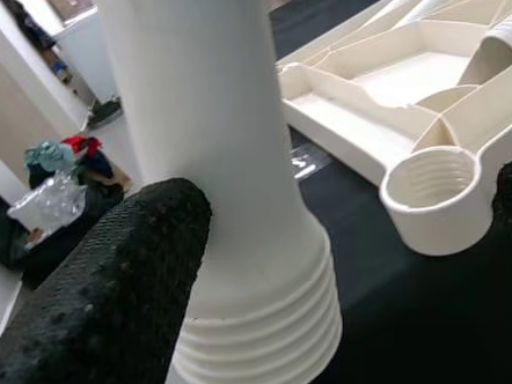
A gripper closing on the empty threaded corner socket needs an opening of about 4.7 cm.
In this image, the depth of the empty threaded corner socket is roughly 24.4 cm.
